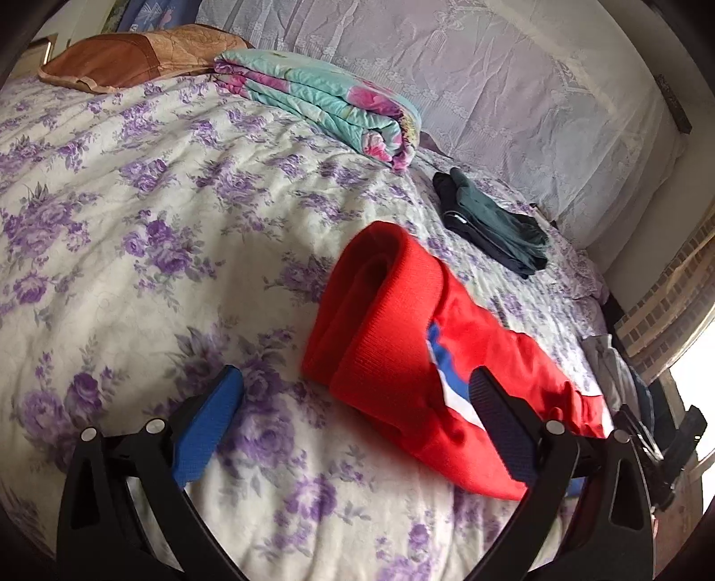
Operator: How far back from the lens is the spot at (403, 205) in m?
Robot: 0.332 m
Operator: Work out how far the spot at (178, 280) is from the spot at (271, 260). Answer in m.
Robot: 0.064 m
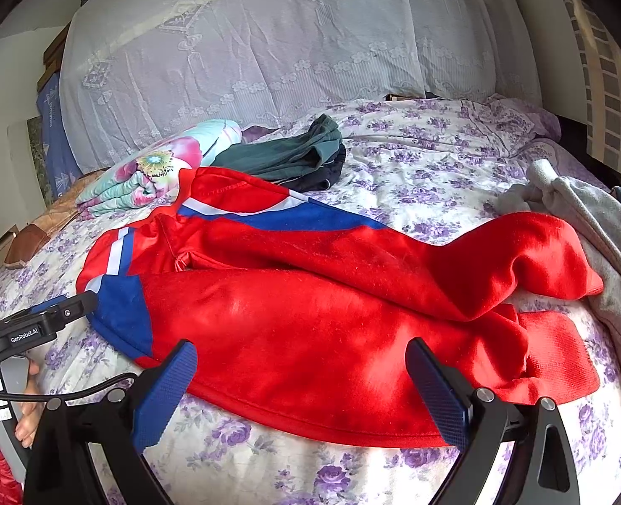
Operator: How far back from the lens is the spot at (175, 212) in m?
Robot: 0.387 m
Operator: Work out how far the spot at (127, 322) is from the spot at (437, 141). Answer in m.
Robot: 0.647 m
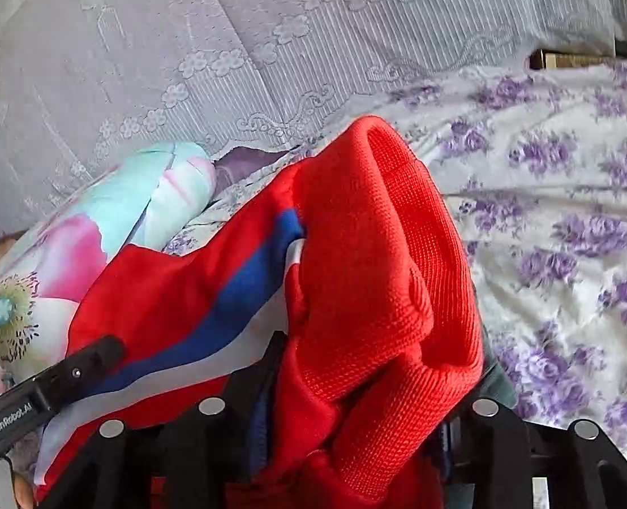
Operator: How far back from the lens is the spot at (208, 452) in m?
Robot: 0.064 m
Operator: Work out how far the spot at (263, 22) is from the spot at (295, 90). Answer in m.
Robot: 0.108 m
